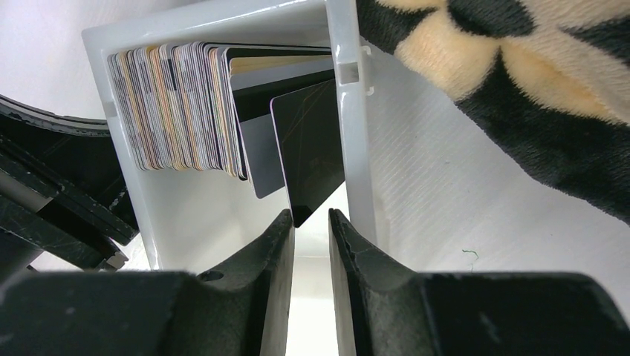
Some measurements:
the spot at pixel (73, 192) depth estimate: 153 millimetres
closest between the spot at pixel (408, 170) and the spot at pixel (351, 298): the spot at pixel (351, 298)
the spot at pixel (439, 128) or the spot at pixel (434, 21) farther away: the spot at pixel (439, 128)
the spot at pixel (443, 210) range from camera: 200 millimetres
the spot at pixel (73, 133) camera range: 151 millimetres
